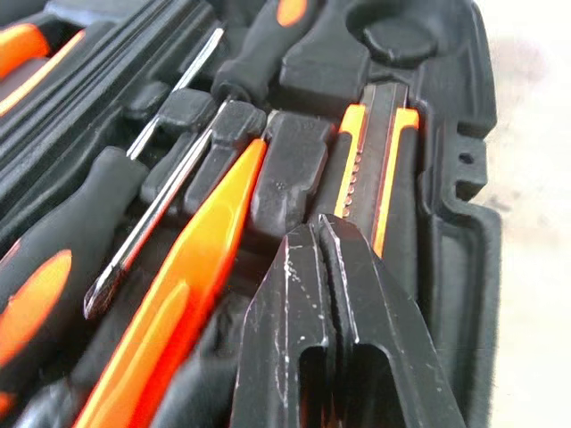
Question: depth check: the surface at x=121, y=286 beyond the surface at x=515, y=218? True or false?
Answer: false

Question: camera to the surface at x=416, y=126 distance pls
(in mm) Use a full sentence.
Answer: Along the camera's viewing axis, the surface at x=416, y=126 is 129 mm out.

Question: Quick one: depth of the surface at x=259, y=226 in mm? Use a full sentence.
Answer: From where the picture was taken, the surface at x=259, y=226 is about 108 mm away.

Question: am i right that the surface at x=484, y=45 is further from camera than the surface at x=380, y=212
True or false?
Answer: true

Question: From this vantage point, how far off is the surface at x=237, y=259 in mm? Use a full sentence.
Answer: By my estimate, the surface at x=237, y=259 is 107 mm from the camera.

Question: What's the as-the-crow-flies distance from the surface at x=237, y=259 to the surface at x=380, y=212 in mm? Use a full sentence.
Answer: A straight line from the surface at x=237, y=259 to the surface at x=380, y=212 would be 46 mm long.

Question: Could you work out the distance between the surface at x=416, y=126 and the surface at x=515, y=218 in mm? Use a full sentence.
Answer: The segment joining the surface at x=416, y=126 and the surface at x=515, y=218 has a length of 48 mm.

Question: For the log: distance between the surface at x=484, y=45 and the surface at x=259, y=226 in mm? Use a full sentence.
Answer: Between the surface at x=484, y=45 and the surface at x=259, y=226, the distance is 128 mm.

